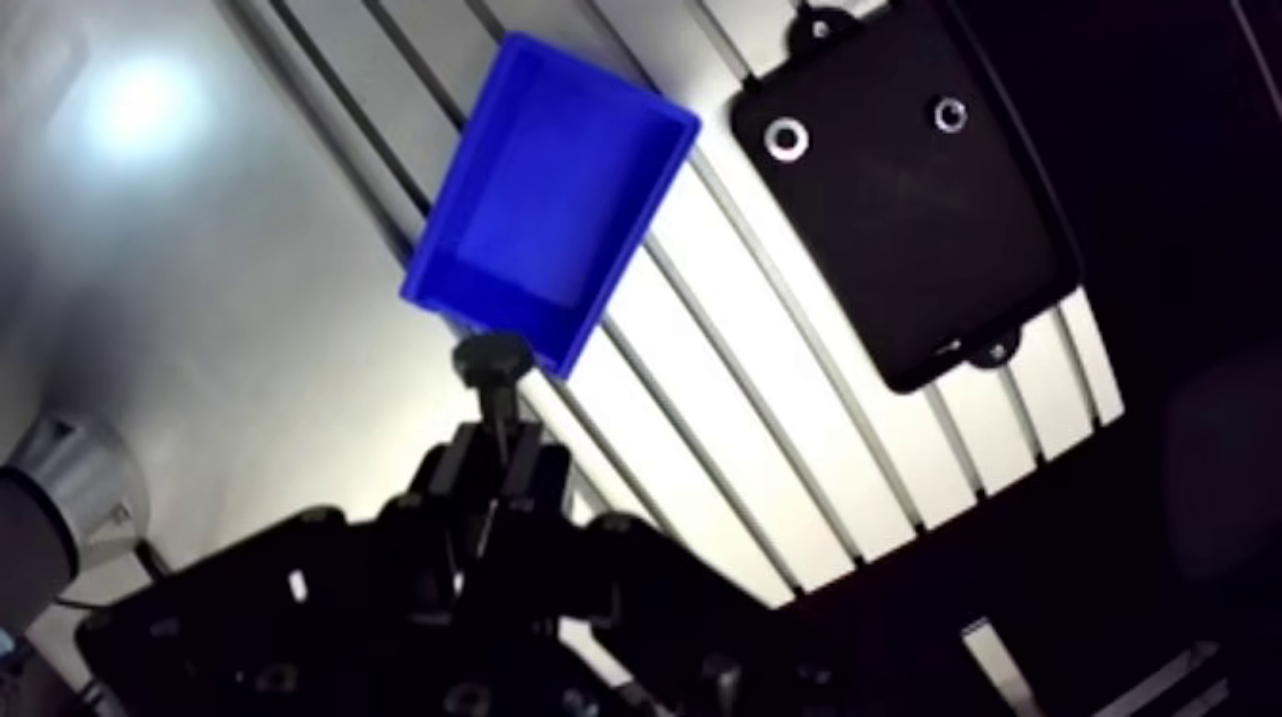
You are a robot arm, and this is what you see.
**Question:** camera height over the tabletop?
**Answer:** 0.417 m

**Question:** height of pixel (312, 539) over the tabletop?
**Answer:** 0.321 m

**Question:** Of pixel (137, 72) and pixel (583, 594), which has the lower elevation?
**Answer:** pixel (137, 72)

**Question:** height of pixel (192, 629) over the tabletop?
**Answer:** 0.346 m

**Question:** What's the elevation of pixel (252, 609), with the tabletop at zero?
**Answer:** 0.335 m

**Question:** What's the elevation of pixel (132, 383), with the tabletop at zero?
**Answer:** 0.000 m

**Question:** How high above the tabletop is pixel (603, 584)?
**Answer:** 0.317 m

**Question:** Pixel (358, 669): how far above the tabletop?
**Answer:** 0.355 m

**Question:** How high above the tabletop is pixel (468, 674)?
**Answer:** 0.355 m

